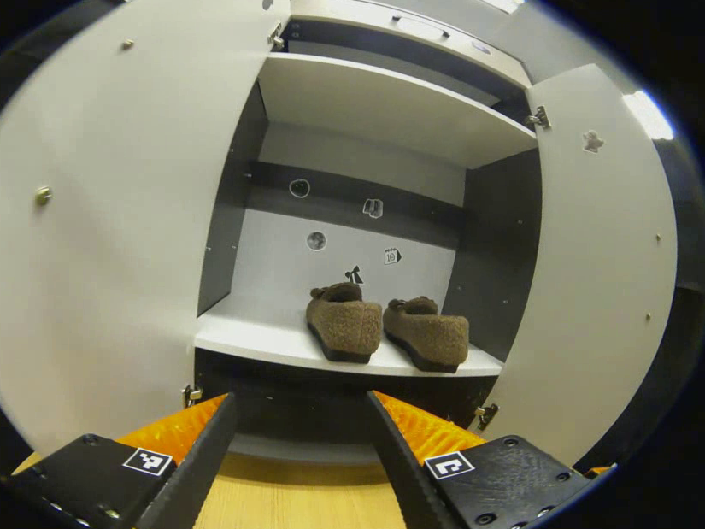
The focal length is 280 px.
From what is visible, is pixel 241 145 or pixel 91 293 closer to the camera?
pixel 91 293

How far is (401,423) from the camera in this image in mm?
107

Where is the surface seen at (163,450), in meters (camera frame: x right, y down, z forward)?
(-0.068, 0.080, 0.061)

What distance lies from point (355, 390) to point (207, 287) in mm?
421

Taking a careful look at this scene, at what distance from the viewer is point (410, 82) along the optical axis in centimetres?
30.9

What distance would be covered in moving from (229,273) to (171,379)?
30.9cm

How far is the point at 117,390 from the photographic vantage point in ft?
0.403

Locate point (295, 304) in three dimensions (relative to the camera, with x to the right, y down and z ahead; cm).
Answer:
(-12.0, 9.6, 56.1)

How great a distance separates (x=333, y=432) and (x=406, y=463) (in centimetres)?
40.7

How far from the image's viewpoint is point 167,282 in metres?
0.207

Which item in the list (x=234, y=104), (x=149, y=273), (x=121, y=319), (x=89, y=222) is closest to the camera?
(x=89, y=222)

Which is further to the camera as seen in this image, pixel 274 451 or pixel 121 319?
pixel 274 451

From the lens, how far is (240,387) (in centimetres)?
46.8

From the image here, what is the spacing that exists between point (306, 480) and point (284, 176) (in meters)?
0.683

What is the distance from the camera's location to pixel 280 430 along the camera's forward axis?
1.209 feet

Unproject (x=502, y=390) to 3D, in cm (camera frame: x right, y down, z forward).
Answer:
(23.9, 20.9, 33.3)

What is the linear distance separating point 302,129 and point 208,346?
0.502 meters

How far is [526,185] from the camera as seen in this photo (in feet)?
1.265

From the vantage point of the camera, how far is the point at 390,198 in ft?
1.839

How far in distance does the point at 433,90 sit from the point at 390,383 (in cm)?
66.4

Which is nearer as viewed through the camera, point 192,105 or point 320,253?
point 192,105

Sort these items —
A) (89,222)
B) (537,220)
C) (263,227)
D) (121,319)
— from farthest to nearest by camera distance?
1. (263,227)
2. (537,220)
3. (121,319)
4. (89,222)

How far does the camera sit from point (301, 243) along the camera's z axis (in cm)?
54.9
